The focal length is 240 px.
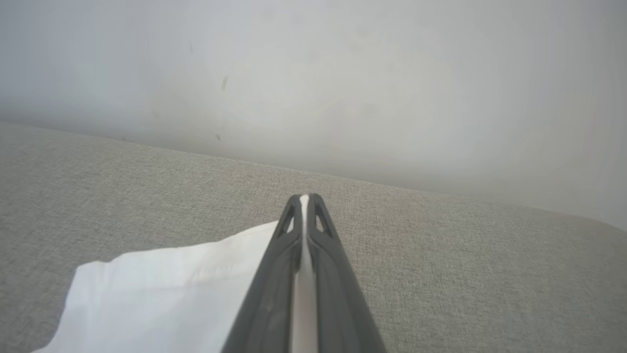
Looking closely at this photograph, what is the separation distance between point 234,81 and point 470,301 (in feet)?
1.092

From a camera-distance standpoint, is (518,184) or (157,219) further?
(518,184)

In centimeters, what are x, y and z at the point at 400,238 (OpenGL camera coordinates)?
(5.6, -2.8, -15.6)

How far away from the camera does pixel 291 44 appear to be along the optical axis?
0.254 metres

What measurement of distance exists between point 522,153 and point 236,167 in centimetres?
34.2

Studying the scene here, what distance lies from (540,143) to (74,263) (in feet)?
1.459

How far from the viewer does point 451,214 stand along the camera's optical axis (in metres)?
0.174

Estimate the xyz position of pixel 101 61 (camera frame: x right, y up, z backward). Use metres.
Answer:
(-0.293, 0.184, -0.311)

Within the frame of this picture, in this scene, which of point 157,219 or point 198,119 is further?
point 198,119

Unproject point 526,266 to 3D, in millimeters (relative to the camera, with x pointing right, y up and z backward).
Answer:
(134, -46, -148)

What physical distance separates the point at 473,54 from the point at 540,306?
0.222 metres

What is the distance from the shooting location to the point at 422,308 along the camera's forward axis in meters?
0.126

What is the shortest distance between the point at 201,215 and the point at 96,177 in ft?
0.301

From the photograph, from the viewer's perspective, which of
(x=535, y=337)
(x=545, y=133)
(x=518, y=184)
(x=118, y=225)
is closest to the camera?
(x=535, y=337)

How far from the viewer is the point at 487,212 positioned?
0.583 ft

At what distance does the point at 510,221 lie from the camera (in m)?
0.174

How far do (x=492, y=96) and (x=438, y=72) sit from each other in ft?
0.215

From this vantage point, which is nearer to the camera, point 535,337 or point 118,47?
point 535,337

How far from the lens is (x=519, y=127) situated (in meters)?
0.269

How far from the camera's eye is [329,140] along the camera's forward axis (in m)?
0.357

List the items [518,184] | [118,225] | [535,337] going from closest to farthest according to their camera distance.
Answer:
[535,337]
[118,225]
[518,184]

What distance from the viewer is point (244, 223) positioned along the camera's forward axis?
16.0cm

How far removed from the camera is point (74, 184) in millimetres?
165
